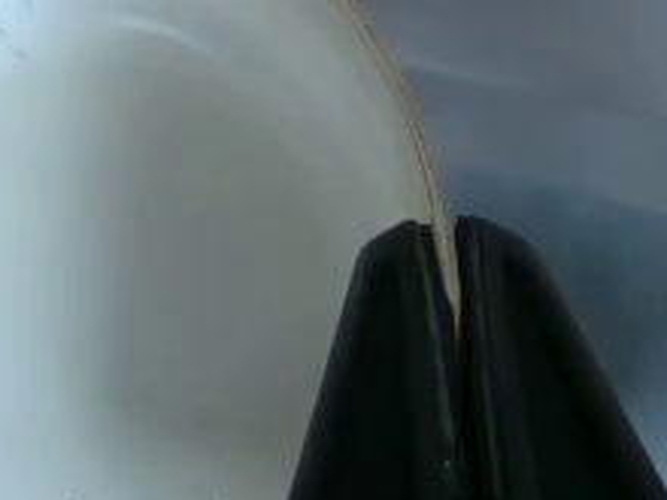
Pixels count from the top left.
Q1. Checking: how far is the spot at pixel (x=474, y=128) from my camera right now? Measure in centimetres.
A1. 81.4 centimetres

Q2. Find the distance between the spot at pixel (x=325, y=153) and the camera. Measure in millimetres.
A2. 155 millimetres

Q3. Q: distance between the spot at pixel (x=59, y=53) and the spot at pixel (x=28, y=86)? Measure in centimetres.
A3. 0.8 centimetres

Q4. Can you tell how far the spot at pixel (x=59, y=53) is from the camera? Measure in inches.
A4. 6.7 inches

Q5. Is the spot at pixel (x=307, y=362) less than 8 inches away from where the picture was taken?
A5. Yes

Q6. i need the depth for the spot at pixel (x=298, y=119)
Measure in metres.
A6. 0.157 metres

